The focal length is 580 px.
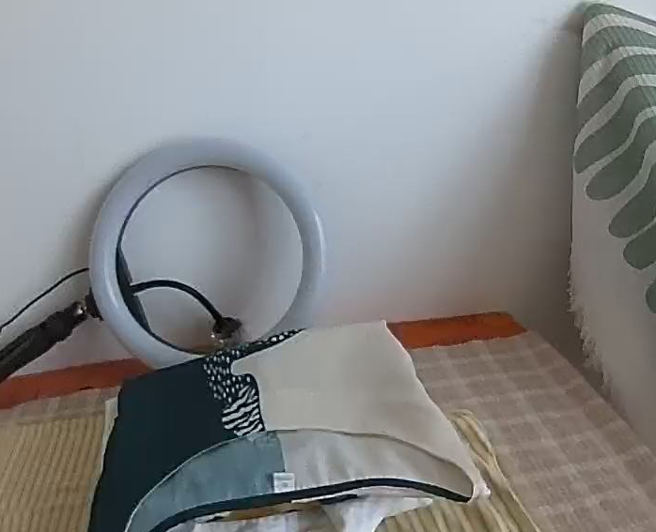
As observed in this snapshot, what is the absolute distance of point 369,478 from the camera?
1.090 ft

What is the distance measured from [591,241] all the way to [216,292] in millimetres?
425

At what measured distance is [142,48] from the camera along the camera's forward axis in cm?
52.4

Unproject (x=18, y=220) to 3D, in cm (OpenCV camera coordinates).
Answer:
(-32.7, -6.4, 55.1)

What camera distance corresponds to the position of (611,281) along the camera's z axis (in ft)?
1.908

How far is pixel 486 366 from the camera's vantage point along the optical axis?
22.23 inches

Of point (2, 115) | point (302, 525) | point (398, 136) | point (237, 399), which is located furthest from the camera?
point (398, 136)

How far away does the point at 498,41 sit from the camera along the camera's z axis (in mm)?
594

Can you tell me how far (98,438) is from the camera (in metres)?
0.470

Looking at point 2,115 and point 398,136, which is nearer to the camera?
point 2,115

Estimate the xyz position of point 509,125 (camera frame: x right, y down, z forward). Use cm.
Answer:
(20.5, -17.1, 63.4)

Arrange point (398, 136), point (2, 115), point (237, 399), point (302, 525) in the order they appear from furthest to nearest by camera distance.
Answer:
point (398, 136)
point (2, 115)
point (237, 399)
point (302, 525)

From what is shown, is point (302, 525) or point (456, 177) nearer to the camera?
point (302, 525)

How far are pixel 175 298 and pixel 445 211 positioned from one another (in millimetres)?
317

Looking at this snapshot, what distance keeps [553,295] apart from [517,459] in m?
0.361

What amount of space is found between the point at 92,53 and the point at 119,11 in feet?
0.159

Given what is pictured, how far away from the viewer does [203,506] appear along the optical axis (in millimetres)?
318

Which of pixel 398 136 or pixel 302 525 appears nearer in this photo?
pixel 302 525

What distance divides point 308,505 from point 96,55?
0.461 metres

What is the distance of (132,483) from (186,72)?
1.284 feet

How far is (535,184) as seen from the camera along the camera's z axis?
0.669 metres

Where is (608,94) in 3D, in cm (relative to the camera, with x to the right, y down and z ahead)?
(30.0, -20.5, 56.5)

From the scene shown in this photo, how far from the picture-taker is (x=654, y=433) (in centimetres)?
48.2
